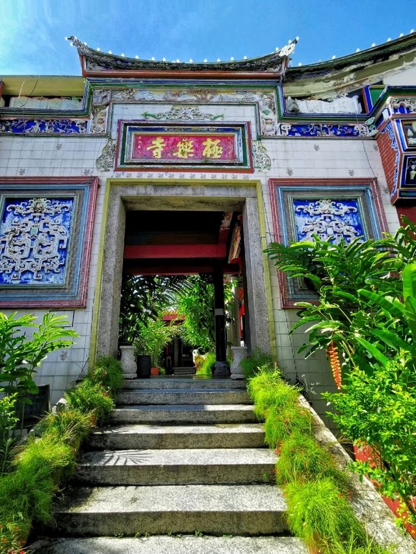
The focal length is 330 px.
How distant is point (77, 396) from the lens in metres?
2.99

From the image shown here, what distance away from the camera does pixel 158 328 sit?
13.0 metres

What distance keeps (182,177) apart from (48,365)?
3197mm

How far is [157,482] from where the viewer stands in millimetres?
2328

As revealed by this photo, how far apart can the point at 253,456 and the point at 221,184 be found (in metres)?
3.75

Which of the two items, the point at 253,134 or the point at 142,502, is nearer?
the point at 142,502

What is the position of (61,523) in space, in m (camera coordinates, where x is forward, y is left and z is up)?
(1.93, 0.86, -1.45)

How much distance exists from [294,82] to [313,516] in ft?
21.9

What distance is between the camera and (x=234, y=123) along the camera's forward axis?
5363 mm

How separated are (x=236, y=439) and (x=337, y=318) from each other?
1.68m

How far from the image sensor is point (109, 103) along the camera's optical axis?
214 inches

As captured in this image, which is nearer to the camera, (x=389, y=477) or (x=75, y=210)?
(x=389, y=477)

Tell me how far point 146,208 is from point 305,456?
4.14 metres

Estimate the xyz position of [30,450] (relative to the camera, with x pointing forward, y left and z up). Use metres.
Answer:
(2.15, 1.16, -1.14)

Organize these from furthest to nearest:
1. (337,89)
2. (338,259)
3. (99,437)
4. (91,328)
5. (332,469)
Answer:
(337,89) > (91,328) > (338,259) > (99,437) > (332,469)

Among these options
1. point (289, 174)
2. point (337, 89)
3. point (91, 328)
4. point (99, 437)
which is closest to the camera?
point (99, 437)

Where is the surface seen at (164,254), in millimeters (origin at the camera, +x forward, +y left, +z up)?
(7824, 1046, 542)

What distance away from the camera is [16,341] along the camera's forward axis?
2.67 metres

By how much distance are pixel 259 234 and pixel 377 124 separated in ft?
9.30

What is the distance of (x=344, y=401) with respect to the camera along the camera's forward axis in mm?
1736

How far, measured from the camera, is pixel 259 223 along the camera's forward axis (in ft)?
15.8

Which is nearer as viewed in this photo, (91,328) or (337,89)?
(91,328)

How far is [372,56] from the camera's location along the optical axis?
19.7 feet
